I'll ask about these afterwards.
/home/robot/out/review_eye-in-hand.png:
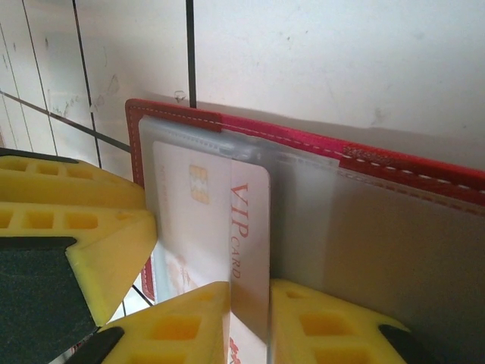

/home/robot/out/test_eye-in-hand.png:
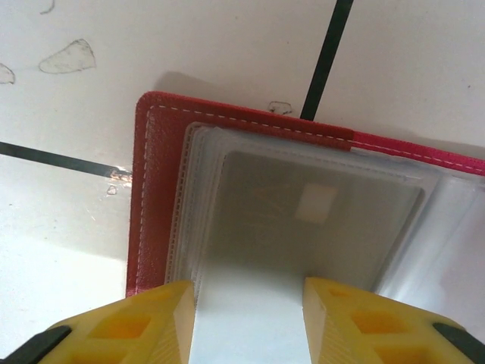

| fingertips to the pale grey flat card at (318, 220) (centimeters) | 3.3 |
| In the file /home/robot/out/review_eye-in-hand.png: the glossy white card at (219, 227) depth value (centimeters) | 9.3 |
